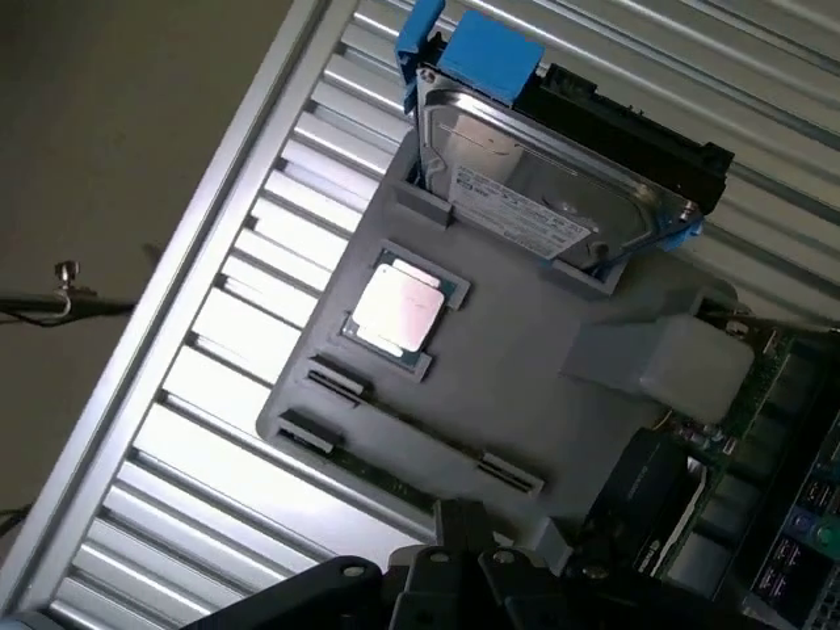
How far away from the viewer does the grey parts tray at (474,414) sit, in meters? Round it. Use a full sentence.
From where the picture was taken, the grey parts tray at (474,414) is about 0.30m away.
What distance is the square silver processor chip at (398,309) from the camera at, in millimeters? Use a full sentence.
The estimated depth of the square silver processor chip at (398,309) from the camera is 290mm.
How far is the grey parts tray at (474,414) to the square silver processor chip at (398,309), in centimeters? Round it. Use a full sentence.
The distance from the grey parts tray at (474,414) to the square silver processor chip at (398,309) is 8cm.
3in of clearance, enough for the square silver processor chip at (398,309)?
Yes
